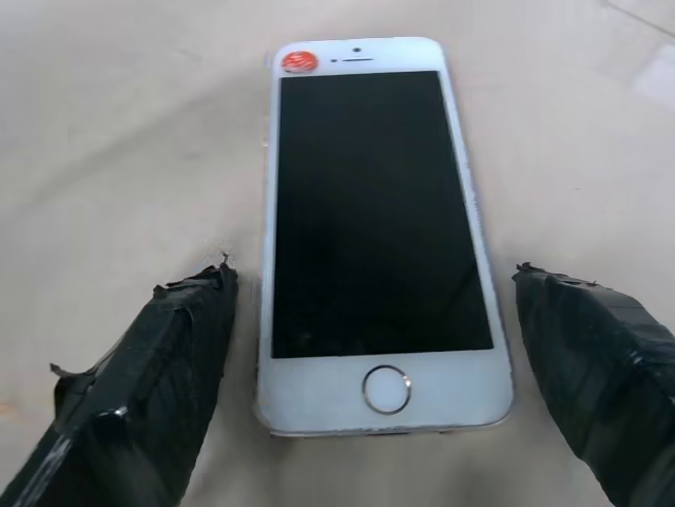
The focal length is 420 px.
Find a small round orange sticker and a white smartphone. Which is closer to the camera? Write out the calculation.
Small round orange sticker: pixel (299, 60), depth ≈ 13.7 cm
White smartphone: pixel (383, 340), depth ≈ 9.1 cm
Comparison: 9.1 < 13.7
Closer to the camera: white smartphone
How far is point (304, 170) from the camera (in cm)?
11.5
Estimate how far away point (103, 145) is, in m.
0.131
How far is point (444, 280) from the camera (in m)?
0.098
